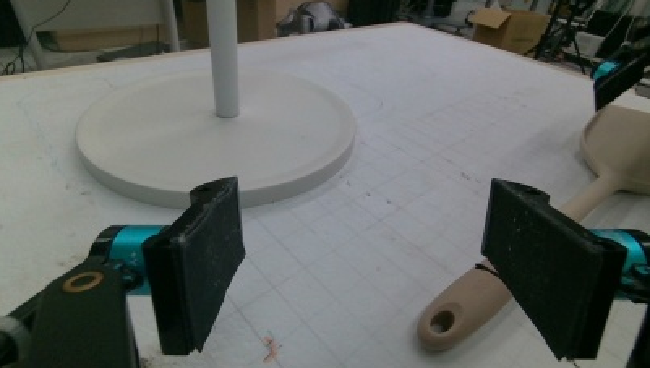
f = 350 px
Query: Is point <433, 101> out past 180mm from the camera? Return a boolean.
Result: True
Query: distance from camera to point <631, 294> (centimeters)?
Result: 6.8cm
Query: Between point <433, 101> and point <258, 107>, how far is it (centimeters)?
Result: 18.8cm
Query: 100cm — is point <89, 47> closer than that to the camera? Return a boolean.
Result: False
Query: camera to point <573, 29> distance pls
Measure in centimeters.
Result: 287.2cm
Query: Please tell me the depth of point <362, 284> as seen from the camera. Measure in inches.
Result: 6.9in
